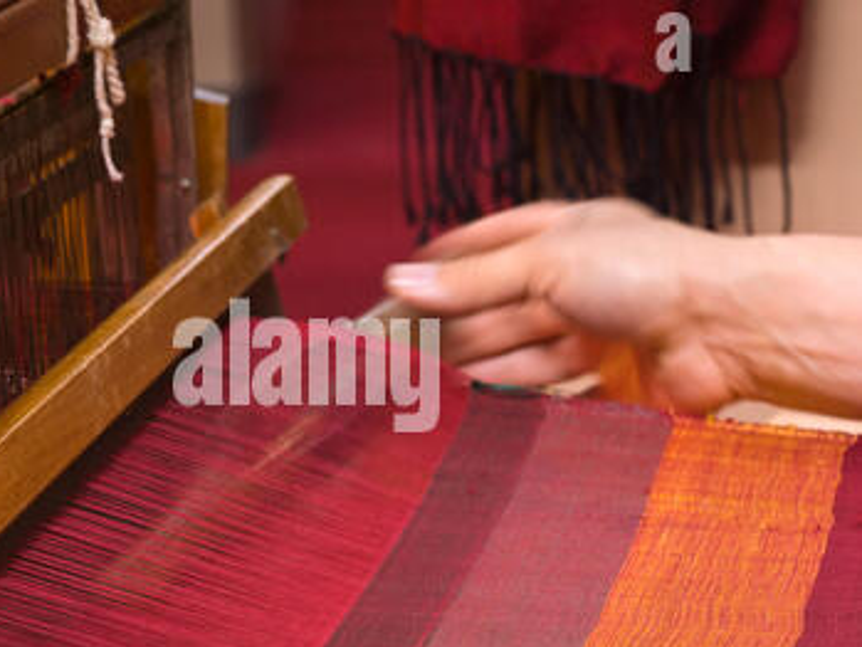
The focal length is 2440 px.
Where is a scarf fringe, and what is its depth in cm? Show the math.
Position in the image: (574, 139)
Edge pixels: (401, 129), (786, 154)
Size in pixels = sqrt((786 - 401)^2 + (154 - 129)^2) = 386 px
True size ≈ 28.0 cm
Distance from the camera = focal length * true size / size in pixels = 2440 * 28.0 / 386 = 177.0 cm
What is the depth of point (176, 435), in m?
1.238
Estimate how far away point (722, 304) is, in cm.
127.4
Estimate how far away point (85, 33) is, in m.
1.220
